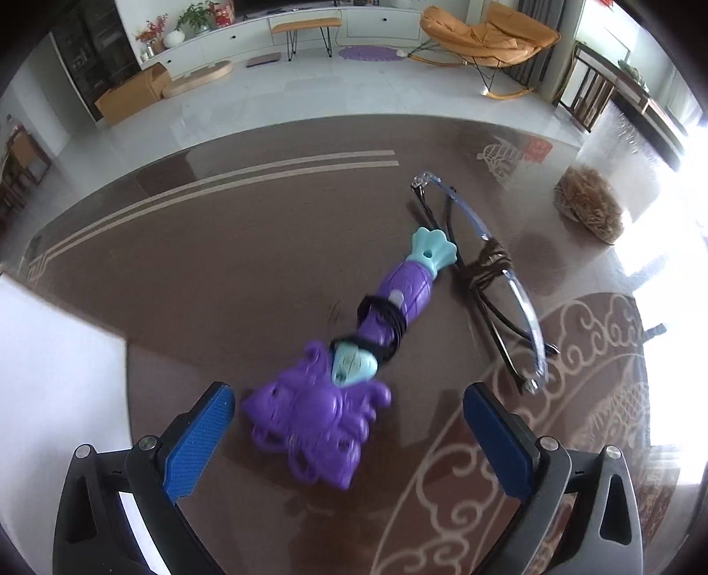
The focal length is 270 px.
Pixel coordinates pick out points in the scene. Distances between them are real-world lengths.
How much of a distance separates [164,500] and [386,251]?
14.6 centimetres

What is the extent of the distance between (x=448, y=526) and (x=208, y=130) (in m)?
1.685

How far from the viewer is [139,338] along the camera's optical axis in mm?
131

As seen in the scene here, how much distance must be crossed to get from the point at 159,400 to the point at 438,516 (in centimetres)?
15.8

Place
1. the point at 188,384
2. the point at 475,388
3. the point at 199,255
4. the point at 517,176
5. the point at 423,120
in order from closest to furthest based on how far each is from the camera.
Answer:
the point at 475,388 → the point at 188,384 → the point at 199,255 → the point at 517,176 → the point at 423,120

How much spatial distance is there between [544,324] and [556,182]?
15.3 cm

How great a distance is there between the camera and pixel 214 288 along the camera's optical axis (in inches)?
5.58

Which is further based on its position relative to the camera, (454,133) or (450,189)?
(454,133)

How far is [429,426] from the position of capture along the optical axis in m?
0.115

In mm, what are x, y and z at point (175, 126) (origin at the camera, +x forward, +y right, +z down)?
(1179, -1088, -1125)

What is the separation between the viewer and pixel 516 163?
18.2 cm

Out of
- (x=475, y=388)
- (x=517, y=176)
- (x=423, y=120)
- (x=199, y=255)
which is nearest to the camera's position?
(x=475, y=388)

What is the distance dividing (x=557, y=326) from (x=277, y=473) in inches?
6.92

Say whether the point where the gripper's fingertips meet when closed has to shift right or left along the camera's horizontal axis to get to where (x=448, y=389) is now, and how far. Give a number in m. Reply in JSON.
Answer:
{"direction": "right", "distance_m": 0.048}

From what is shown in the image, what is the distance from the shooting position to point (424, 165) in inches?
6.89

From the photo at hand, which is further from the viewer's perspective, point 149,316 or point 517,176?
point 517,176

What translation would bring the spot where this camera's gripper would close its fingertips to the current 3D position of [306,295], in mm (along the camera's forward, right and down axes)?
(9, -21, -40)

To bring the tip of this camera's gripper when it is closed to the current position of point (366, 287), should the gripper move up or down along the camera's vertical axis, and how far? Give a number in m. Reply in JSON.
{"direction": "up", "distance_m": 0.044}

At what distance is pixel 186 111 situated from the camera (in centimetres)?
123.4

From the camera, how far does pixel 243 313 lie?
0.136 meters

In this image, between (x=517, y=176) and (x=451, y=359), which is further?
(x=517, y=176)

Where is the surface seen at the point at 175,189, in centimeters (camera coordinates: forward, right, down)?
(17.5, -14.0, -9.3)

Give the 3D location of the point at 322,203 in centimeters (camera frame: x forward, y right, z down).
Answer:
(16.2, -1.6, -6.3)

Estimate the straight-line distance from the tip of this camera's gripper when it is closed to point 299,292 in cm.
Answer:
4.9

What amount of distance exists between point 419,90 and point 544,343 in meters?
1.625

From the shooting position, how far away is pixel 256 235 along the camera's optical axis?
154 mm

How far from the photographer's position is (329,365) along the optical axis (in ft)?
0.375
